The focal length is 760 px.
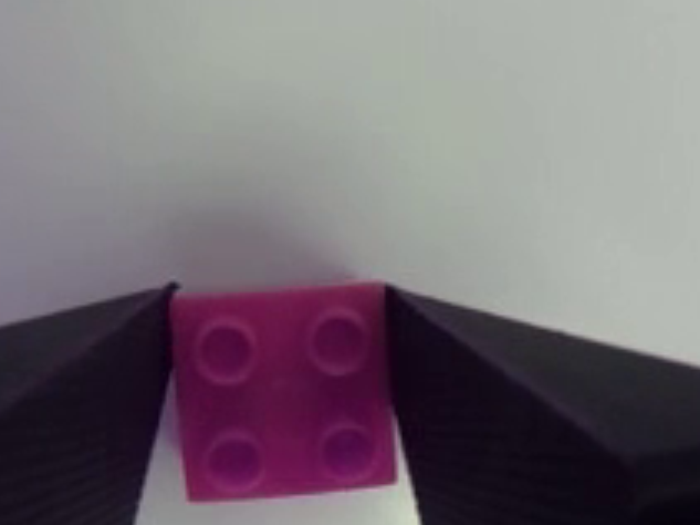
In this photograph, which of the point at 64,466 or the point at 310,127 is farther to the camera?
the point at 310,127

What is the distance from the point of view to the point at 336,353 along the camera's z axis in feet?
0.355

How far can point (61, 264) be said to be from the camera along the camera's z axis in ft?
0.410

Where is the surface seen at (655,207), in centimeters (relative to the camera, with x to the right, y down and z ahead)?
(6.1, -0.9, 14.2)

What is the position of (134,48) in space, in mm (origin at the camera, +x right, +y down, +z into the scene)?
(-38, -37, 127)

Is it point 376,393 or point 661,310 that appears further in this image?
point 661,310

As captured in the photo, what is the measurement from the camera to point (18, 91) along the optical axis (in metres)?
0.124

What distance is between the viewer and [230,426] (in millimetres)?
109

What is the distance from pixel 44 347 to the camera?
70 mm

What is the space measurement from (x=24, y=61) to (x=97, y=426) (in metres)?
0.079

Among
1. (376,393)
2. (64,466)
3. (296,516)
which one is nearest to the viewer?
(64,466)

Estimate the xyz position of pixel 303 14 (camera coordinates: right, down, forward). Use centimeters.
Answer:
(-0.8, -4.5, 13.1)

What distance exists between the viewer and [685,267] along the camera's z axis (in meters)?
0.143

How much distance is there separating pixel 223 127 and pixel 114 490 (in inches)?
2.70

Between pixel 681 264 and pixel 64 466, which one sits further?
pixel 681 264

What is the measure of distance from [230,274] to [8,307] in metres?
0.040

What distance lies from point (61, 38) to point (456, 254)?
0.267 feet

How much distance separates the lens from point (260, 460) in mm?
110

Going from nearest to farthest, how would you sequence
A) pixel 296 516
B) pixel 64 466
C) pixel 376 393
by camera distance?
pixel 64 466 < pixel 376 393 < pixel 296 516

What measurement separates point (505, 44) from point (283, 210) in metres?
0.053

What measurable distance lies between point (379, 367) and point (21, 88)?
0.259ft

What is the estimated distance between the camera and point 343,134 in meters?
0.132

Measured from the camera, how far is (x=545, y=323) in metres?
0.138
